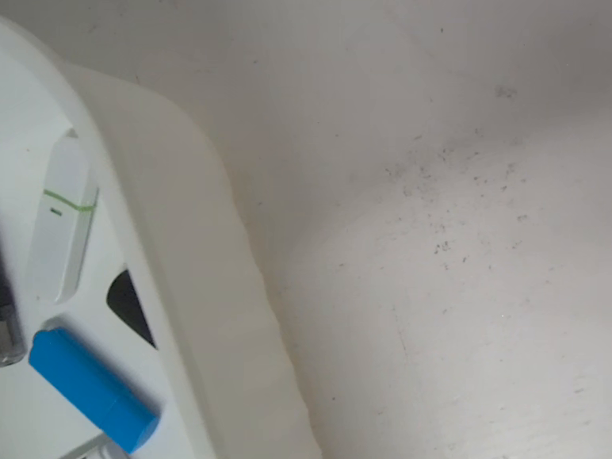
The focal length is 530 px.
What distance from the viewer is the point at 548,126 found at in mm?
155

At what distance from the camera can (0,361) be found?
0.803 feet

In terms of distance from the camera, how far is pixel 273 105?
0.633 ft

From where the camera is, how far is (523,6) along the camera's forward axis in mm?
155

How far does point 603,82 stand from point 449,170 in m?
0.05

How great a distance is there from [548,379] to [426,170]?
7.7 centimetres

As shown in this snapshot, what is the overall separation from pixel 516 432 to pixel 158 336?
11.4 cm

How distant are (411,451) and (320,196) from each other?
89 millimetres

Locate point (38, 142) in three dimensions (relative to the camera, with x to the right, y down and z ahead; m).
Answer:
(-0.090, -0.028, 0.233)

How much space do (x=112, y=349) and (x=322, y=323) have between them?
0.09 meters

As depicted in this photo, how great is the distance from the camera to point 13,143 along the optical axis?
23.7cm

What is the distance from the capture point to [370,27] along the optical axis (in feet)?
0.58

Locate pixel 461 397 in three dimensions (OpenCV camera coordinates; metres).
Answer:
(0.053, 0.054, 0.174)

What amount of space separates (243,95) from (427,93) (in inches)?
2.48

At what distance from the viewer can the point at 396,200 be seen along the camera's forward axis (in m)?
0.18

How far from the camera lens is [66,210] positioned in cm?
23.1

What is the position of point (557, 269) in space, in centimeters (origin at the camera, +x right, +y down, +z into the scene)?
(8.0, 1.2, 15.7)

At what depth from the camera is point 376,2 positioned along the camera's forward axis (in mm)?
175
